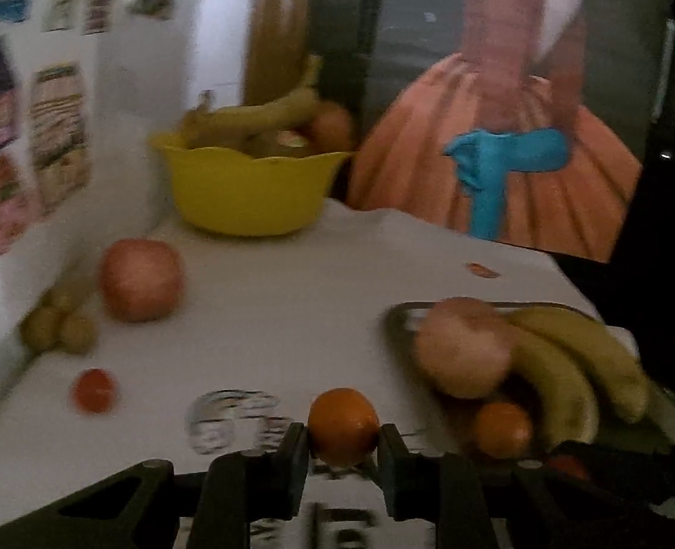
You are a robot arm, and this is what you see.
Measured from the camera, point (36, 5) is 188 mm away.
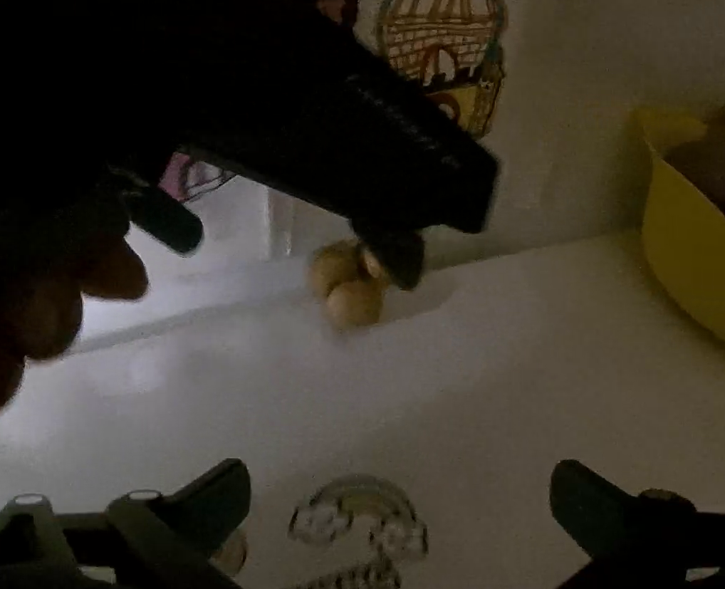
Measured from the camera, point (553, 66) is 276 mm away.
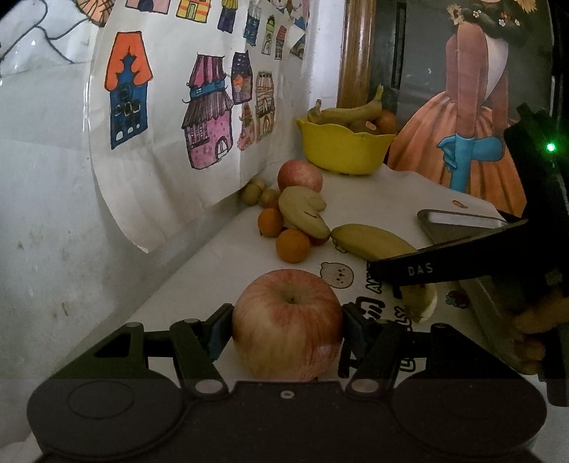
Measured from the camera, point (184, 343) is 82 mm away.
